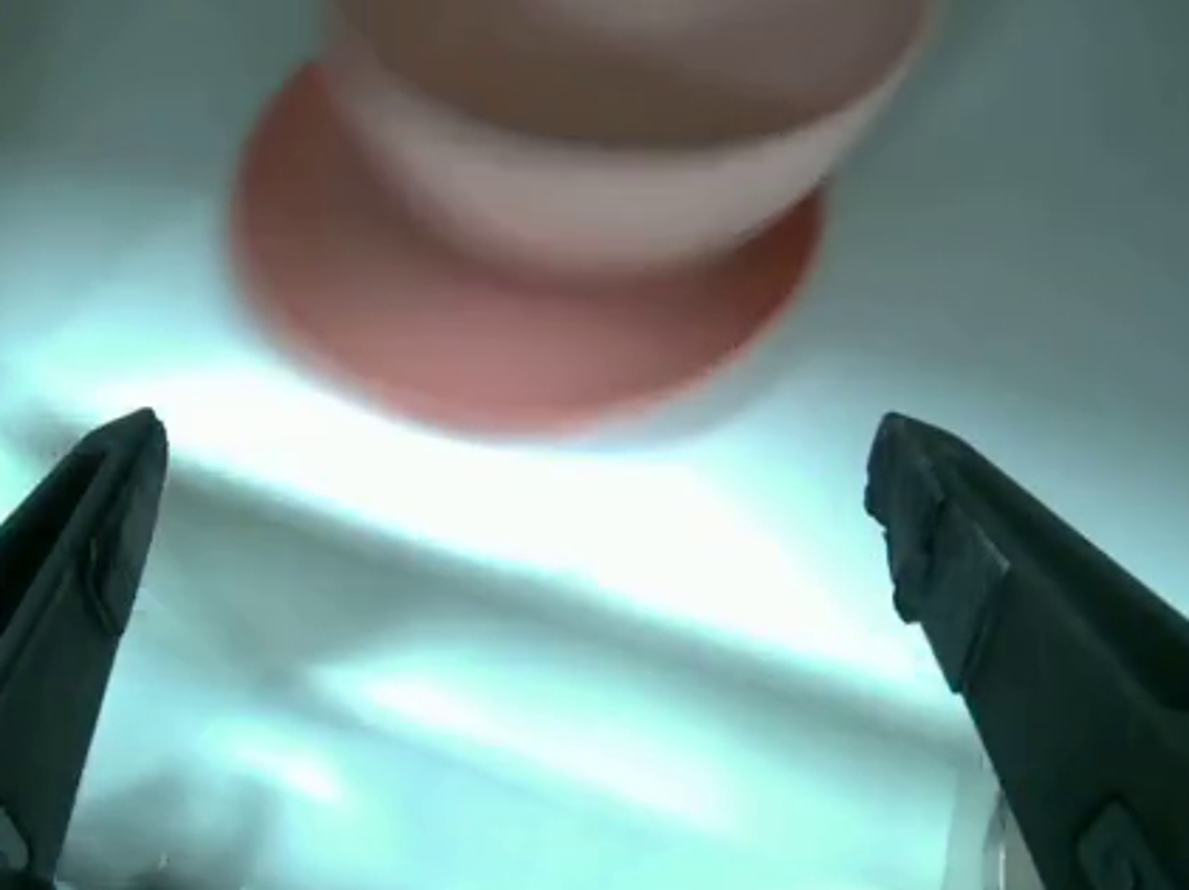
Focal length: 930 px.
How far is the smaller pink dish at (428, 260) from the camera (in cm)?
25.0
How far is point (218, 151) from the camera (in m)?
0.28
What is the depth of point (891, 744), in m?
0.21
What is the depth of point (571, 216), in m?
0.20
